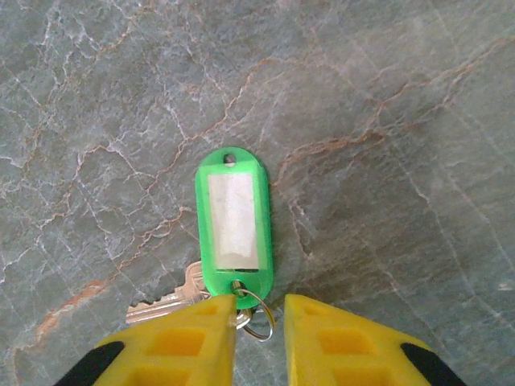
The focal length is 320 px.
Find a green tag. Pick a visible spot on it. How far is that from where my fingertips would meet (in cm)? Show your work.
Where the fingertips would meet: at (262, 308), depth ~ 9.3 cm
Green tag: at (231, 181), depth ~ 9.1 cm
Ahead = object depth - fingertip depth = 9.1 - 9.3 = -0.2 cm
Right of the fingertips ~ -0.9 cm
Down from the fingertips ~ -3.8 cm
Straight-line distance = sqrt(ahead**2 + right**2 + down**2) = sqrt((-0.2)**2 + (-0.9)**2 + (-3.8)**2) = 3.9 cm
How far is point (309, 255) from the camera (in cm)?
9.1
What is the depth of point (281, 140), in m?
0.087
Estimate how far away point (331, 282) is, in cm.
9.0
